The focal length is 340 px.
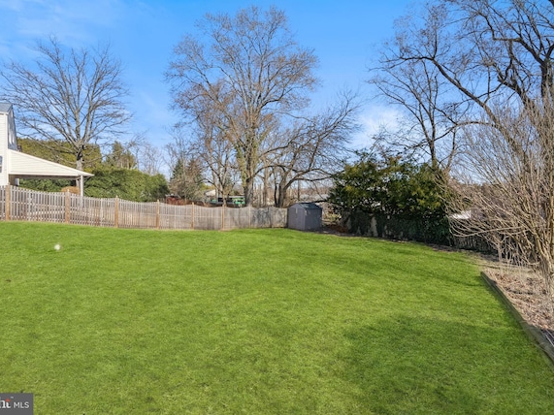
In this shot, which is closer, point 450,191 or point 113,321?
point 113,321

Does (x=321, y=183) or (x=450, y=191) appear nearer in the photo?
(x=450, y=191)

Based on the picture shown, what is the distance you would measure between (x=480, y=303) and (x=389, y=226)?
1085 cm

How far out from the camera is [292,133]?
24095 millimetres

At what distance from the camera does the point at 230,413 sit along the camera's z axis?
8.96 feet

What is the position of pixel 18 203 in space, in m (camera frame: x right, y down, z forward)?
(-8.29, -0.14, 11.04)

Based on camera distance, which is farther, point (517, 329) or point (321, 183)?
point (321, 183)

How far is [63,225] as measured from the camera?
10562mm

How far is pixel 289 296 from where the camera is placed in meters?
5.77

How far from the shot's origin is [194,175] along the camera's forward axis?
32.4 metres

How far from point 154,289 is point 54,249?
3369 mm

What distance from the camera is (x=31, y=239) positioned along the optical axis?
8219mm

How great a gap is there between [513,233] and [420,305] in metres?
2.76

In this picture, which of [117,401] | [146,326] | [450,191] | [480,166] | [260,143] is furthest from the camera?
[260,143]

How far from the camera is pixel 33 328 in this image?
402cm

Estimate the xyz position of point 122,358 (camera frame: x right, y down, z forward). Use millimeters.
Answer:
(-1562, 1528, 3482)

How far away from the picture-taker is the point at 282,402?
114 inches

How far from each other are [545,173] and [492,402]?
4904 millimetres

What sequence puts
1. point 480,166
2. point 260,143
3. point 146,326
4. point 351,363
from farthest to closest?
point 260,143 > point 480,166 > point 146,326 > point 351,363

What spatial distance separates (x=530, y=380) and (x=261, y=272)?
185 inches

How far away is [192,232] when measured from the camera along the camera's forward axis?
1268 cm

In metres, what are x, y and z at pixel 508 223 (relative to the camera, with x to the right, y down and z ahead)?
(4.68, 0.32, 6.96)

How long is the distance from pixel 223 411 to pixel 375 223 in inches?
610
